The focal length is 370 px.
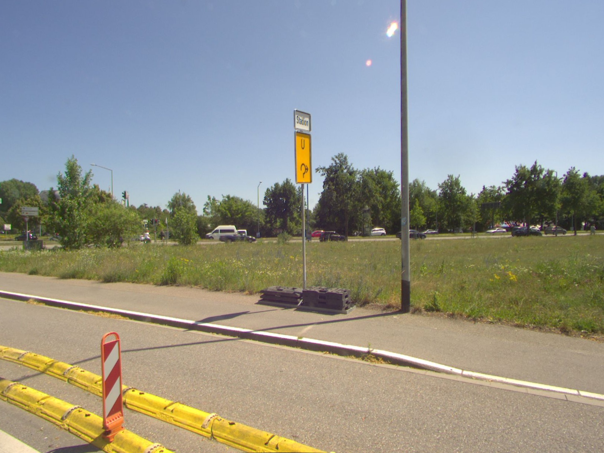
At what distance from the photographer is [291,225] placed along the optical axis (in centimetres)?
7696

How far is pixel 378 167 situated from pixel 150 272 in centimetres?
6854

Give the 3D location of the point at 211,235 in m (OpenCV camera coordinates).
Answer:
(-14.84, 1.41, 59.49)

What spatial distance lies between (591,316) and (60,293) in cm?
1061

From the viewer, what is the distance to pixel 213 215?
69.0 meters

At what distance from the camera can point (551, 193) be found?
54.1m

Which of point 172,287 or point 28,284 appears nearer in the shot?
point 172,287

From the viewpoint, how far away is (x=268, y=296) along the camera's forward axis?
285 inches

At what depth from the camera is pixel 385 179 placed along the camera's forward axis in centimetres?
7354

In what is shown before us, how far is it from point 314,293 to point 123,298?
4.37 meters

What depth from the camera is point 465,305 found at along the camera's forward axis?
21.0 ft

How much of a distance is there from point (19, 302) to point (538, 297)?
35.5 feet

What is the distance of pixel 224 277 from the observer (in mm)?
9096

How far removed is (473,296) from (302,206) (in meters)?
64.7

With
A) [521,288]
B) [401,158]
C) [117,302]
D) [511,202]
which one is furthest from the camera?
[511,202]

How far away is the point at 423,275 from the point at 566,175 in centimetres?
6244

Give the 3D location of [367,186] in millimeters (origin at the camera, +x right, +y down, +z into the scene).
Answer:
(7745, -4592, 45015)

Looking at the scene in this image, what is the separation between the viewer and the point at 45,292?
8.73 metres

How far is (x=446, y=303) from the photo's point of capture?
6968 millimetres

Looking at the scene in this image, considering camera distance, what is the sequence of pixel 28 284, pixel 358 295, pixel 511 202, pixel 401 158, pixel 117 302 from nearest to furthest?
pixel 401 158
pixel 358 295
pixel 117 302
pixel 28 284
pixel 511 202

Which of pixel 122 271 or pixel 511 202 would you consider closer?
pixel 122 271

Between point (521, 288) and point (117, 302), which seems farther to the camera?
point (521, 288)

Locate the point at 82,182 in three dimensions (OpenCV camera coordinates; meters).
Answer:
(-15.18, -2.95, 24.80)
